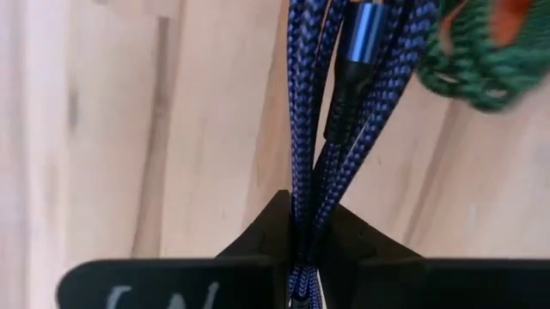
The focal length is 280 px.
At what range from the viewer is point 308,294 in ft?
0.281

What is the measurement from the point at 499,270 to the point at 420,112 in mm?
121

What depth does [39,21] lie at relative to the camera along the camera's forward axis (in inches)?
4.91

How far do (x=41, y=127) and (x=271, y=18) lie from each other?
124mm

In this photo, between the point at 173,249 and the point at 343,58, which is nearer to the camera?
the point at 343,58

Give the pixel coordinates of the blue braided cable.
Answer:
(307, 204)

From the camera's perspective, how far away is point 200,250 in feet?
0.508

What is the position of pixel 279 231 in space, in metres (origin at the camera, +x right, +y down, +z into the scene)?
(0.001, 0.019, 0.072)

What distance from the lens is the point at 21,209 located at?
145 millimetres

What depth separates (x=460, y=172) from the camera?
0.150 metres

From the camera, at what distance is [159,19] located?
12.6 centimetres

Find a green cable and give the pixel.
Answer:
(477, 52)

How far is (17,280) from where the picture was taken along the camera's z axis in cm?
15.5

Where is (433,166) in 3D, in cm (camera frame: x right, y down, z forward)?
(8.4, 0.5, 14.8)

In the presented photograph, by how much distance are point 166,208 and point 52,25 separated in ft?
0.328

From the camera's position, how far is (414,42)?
5.3 centimetres

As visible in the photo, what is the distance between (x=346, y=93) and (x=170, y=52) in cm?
10.0

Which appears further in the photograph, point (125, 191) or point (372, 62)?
point (125, 191)

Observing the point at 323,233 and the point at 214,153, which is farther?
the point at 214,153
